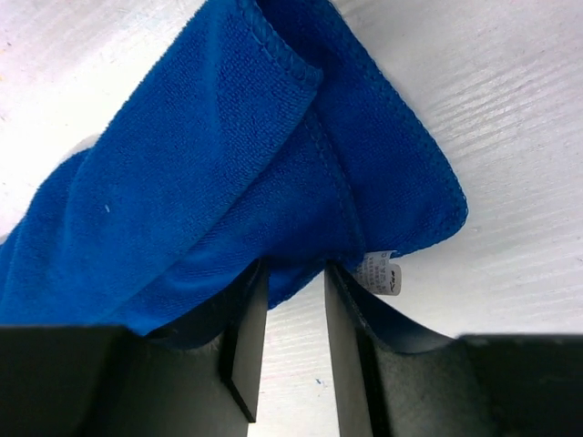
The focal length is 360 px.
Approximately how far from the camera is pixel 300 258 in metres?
0.15

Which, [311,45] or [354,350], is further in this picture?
[311,45]

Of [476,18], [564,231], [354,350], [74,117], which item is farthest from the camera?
[74,117]

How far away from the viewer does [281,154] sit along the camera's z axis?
4.73 inches

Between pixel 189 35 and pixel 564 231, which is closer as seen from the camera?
pixel 189 35

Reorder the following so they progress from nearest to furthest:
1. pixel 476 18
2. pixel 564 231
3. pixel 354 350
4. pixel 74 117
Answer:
1. pixel 354 350
2. pixel 476 18
3. pixel 564 231
4. pixel 74 117

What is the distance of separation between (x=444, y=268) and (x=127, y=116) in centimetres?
13.2

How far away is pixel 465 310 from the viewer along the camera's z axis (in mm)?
153

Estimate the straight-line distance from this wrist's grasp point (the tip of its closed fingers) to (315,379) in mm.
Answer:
87

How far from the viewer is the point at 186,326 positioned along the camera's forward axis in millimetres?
78

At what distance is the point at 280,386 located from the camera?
21.2cm

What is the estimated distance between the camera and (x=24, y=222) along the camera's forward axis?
0.521ft

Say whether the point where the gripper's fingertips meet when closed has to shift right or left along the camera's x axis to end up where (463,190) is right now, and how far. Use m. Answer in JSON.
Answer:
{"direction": "right", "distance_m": 0.060}

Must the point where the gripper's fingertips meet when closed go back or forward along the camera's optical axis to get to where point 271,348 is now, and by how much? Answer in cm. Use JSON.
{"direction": "forward", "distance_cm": 4.6}

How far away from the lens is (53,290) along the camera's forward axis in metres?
0.17

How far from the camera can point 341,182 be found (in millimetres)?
125

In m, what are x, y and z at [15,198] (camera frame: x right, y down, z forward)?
(-0.144, -0.013, 0.180)

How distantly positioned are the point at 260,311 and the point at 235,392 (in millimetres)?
38

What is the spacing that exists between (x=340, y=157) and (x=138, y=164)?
7.2cm

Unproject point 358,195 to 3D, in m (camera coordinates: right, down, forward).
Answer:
(0.021, -0.010, 0.129)

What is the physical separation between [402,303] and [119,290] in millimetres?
127

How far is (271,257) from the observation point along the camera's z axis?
0.479ft

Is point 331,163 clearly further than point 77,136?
No

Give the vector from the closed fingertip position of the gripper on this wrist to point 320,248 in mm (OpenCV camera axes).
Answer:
(10, -8, -8)

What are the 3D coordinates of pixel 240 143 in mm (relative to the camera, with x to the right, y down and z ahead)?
(-18, -25, 112)

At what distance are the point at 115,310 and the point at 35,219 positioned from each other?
54mm

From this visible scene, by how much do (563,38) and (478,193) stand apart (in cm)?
5.0
